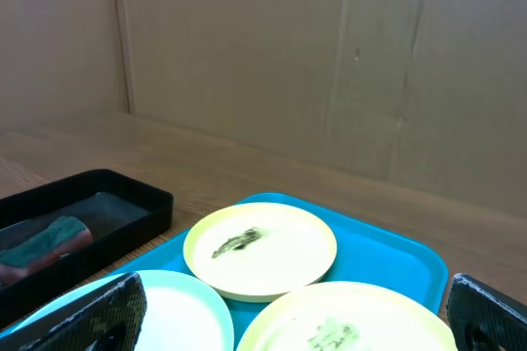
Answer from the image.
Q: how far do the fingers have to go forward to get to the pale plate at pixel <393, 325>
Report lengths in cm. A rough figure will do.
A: 14 cm
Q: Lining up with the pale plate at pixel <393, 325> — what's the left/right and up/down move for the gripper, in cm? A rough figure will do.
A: right 9 cm, then down 18 cm
